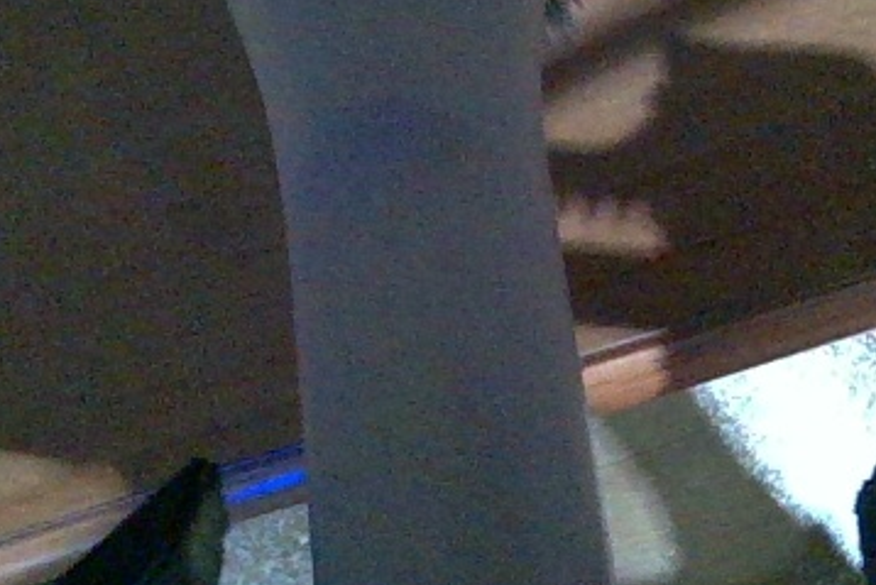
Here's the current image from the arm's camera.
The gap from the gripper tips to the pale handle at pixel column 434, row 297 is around 28 mm.
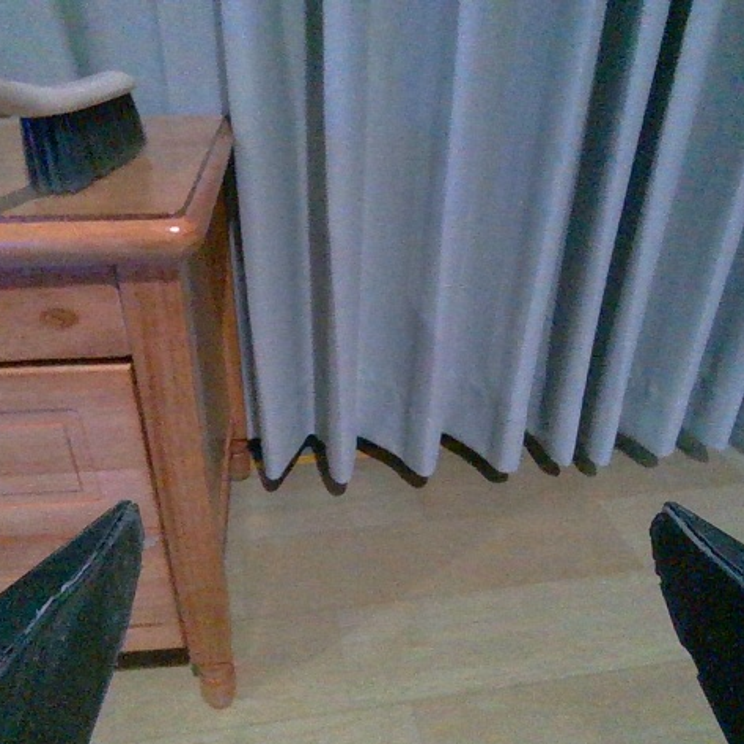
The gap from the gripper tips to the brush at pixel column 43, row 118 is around 432 mm.
